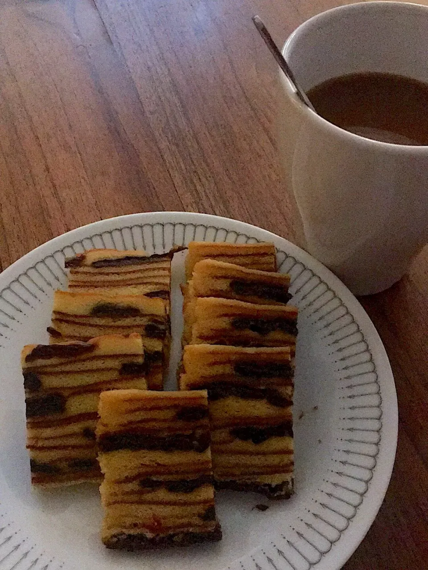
Give the depth of the layered cake slice at x=156, y=470 relative to the camera.
~40.6 cm.

Please compute the straight-line distance between the metal spoon at x=281, y=60 and the layered cake slice at x=156, y=470.
~20.4 cm.

I'd like to know the distance between point x=421, y=392 and point x=103, y=455.
~17.1 cm.

